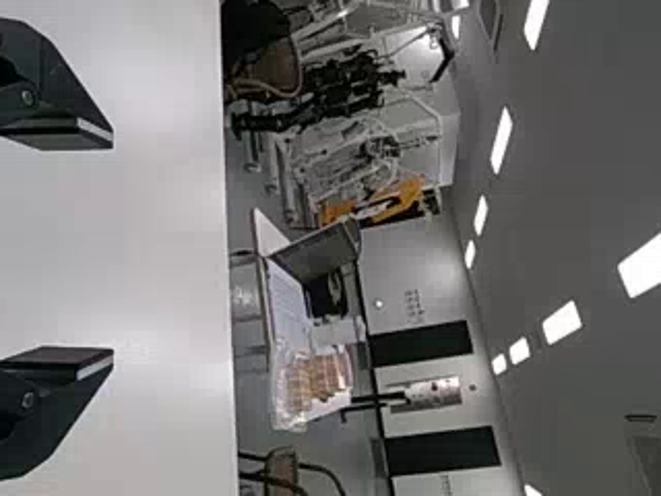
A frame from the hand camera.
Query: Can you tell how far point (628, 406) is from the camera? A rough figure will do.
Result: approx. 3913 mm
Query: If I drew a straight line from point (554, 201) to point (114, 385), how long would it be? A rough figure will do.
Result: approx. 5000 mm
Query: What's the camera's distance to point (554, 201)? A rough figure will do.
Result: approx. 4682 mm
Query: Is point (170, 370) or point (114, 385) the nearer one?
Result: point (114, 385)
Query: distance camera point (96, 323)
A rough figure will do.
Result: approx. 351 mm
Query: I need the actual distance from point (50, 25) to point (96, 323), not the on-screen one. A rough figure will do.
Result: approx. 268 mm
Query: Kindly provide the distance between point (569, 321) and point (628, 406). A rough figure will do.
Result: approx. 1090 mm
